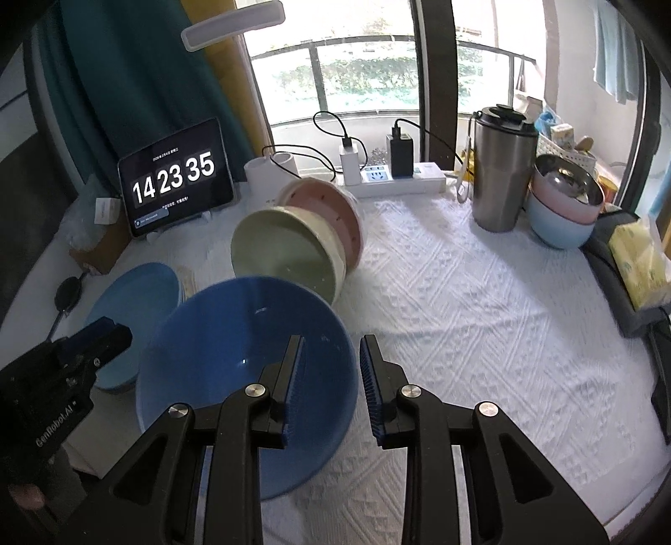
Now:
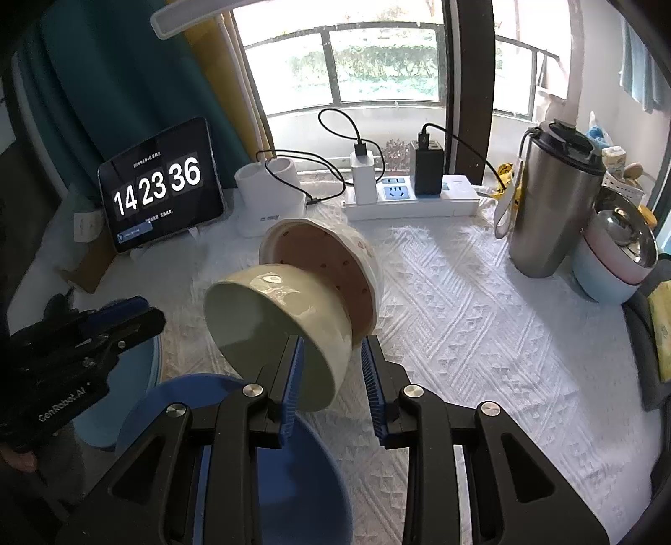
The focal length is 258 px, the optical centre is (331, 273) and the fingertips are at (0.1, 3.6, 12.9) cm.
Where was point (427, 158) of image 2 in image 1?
[400, 147]
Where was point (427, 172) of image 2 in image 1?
[400, 157]
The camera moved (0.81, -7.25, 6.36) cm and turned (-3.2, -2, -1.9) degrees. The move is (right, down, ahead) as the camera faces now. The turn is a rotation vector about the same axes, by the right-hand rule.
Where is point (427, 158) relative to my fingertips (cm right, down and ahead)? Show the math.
Match in image 1: (400, 147)
Lens distortion: too large to triangulate
Estimated depth ~ 27.5 cm
Right of the camera ~ 11.6 cm
Down from the camera ~ -13.9 cm
From the fingertips = (right, down, depth) - fingertips = (11.6, -13.9, 27.5) - (0.1, 3.6, 12.9) = (11.5, -17.5, 14.6) cm
If I closed now, would that point be between the fingertips? no
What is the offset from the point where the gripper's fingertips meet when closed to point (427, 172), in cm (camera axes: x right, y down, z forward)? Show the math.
Match in image 1: (400, 157)
Lens distortion: too large to triangulate
Estimated depth ~ 28.8 cm
Right of the camera ~ 11.8 cm
Down from the camera ~ -12.6 cm
From the fingertips = (right, down, depth) - fingertips = (11.8, -12.6, 28.8) - (0.1, 3.6, 12.9) = (11.7, -16.2, 15.9) cm
If I closed now, would that point be between the fingertips? no
